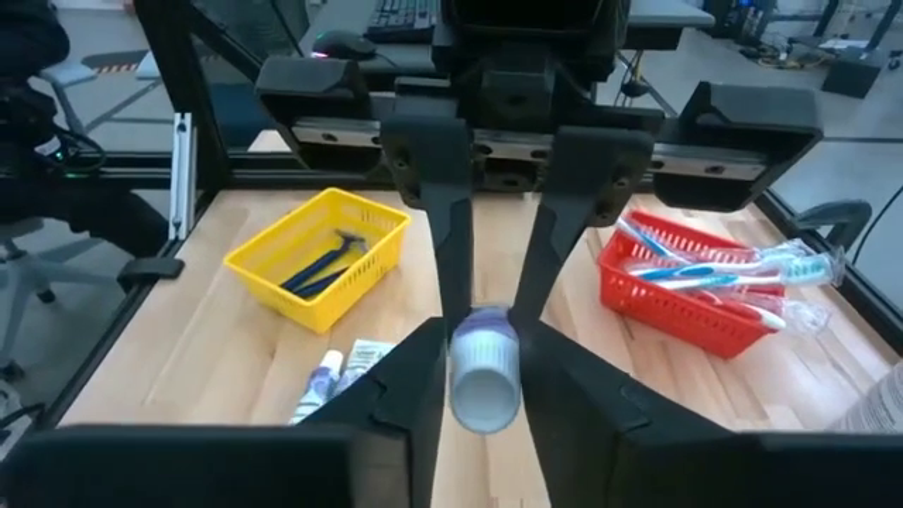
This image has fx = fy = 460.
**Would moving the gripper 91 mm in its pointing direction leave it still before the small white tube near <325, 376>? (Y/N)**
Y

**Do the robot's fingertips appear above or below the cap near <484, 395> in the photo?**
Above

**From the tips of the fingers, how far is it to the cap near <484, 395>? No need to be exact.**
17 mm

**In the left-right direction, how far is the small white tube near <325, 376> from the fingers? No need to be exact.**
Left by 109 mm

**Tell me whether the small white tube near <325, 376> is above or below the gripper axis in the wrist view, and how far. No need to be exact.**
Down by 162 mm

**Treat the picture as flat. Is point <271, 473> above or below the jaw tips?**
Below

